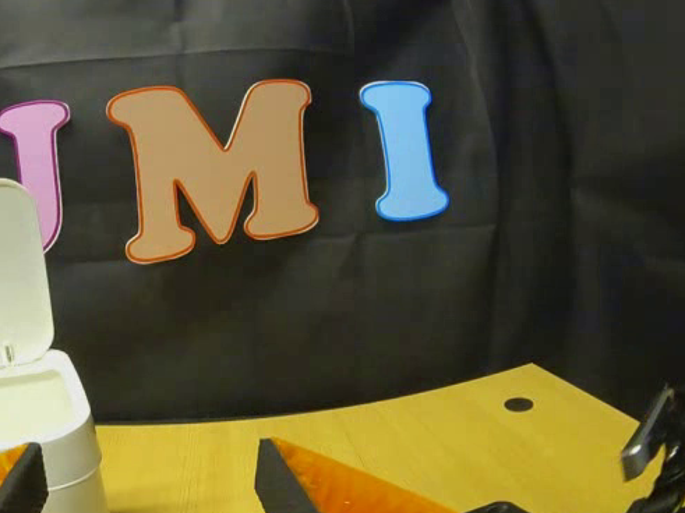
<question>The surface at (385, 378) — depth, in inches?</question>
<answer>about 32.9 inches</answer>
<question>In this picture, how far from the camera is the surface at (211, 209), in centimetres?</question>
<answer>about 66.4 centimetres</answer>
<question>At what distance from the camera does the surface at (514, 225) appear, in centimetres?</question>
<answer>about 81.7 centimetres</answer>
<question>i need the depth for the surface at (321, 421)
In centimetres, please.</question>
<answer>about 64.9 centimetres</answer>
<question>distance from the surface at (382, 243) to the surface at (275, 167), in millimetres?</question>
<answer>about 239 millimetres</answer>
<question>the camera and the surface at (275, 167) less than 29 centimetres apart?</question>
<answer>no</answer>
